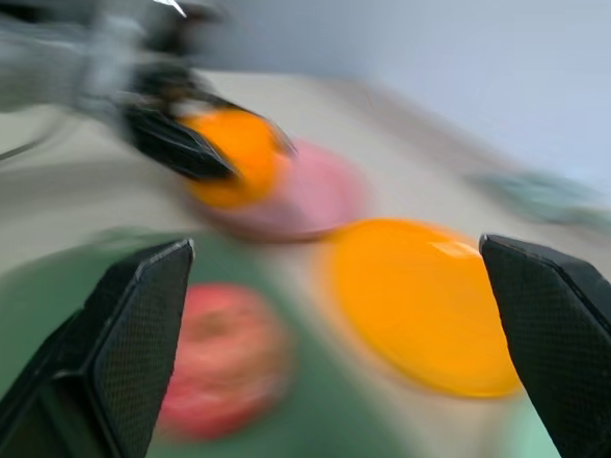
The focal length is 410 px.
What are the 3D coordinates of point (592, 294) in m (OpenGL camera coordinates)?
(0.047, -0.011, -0.067)

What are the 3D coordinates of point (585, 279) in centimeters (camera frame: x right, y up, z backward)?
(4.7, -0.9, -7.0)

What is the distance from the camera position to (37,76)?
10.06 inches

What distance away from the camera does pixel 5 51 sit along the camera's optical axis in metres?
0.24

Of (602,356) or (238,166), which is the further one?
(238,166)

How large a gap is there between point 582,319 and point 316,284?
0.920 feet

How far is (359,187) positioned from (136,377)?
0.44m

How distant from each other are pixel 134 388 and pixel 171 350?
1.8 centimetres

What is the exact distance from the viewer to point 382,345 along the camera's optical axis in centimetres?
29.9

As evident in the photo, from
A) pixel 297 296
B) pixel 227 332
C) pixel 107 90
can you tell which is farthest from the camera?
pixel 297 296

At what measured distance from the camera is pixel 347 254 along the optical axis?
14.87 inches

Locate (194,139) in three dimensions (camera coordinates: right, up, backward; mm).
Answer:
(-68, 55, -250)

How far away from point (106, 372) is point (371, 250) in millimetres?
345

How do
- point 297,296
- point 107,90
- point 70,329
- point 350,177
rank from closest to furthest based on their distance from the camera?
point 70,329
point 107,90
point 297,296
point 350,177

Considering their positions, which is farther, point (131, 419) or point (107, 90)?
point (107, 90)

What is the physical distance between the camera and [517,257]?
0.09 m

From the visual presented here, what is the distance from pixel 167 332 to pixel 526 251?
0.07 meters

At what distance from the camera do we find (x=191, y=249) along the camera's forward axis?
3.90 inches

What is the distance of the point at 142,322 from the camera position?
0.07 meters

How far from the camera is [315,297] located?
33.0 centimetres

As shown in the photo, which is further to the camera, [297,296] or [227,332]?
[297,296]

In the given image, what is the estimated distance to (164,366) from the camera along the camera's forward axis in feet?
0.26

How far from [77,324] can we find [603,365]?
0.261ft
